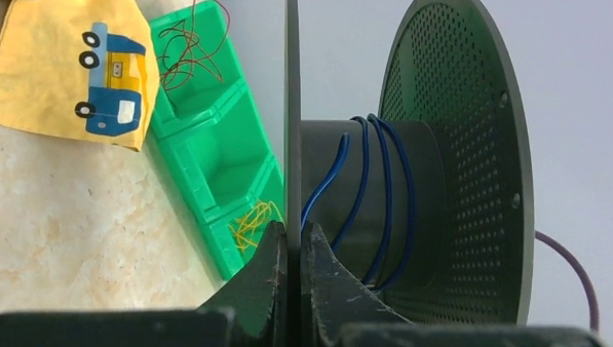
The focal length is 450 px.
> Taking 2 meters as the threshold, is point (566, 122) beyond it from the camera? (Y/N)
N
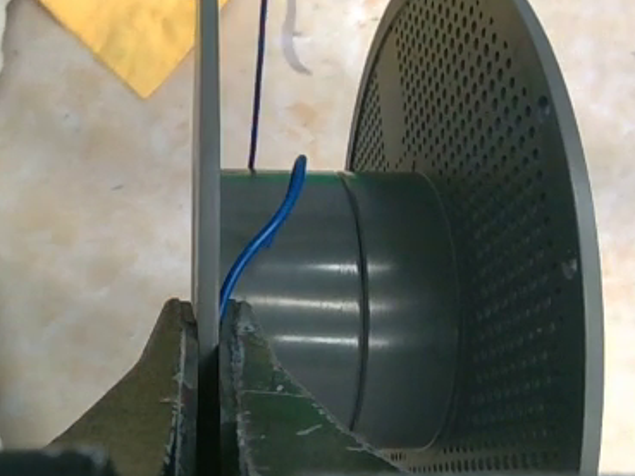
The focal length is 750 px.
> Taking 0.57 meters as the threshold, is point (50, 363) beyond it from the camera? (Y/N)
N
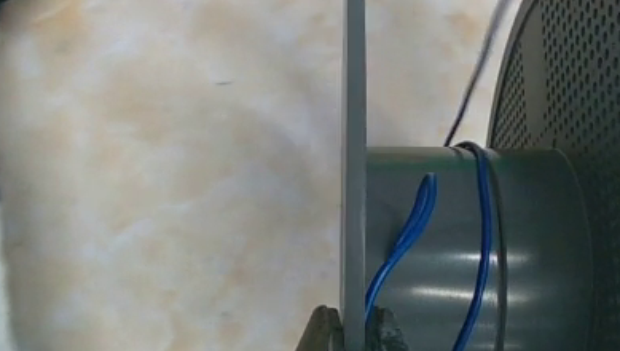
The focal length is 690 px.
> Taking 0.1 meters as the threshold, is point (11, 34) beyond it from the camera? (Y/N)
Y
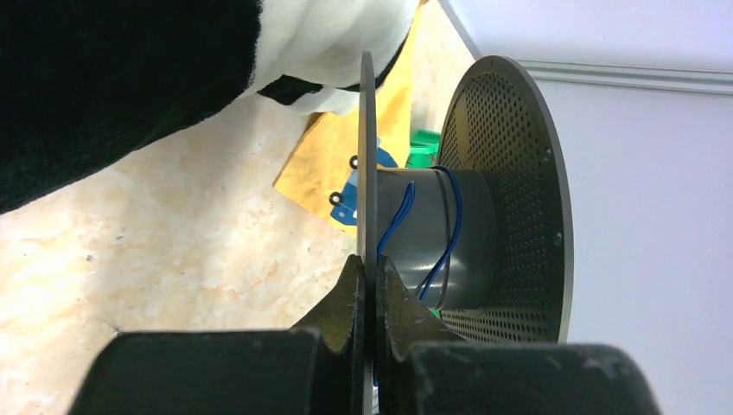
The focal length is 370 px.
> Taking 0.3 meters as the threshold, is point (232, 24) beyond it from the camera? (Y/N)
N
